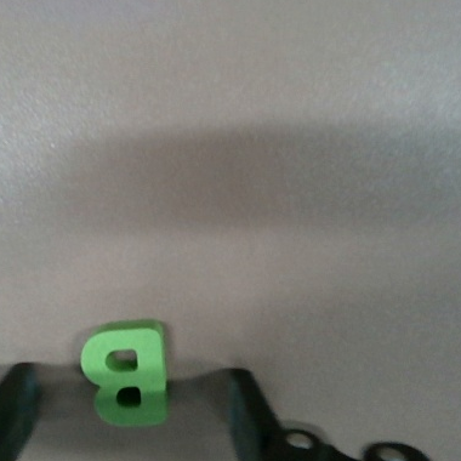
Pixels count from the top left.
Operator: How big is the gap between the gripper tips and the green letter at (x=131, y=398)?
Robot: ~1.9 centimetres.
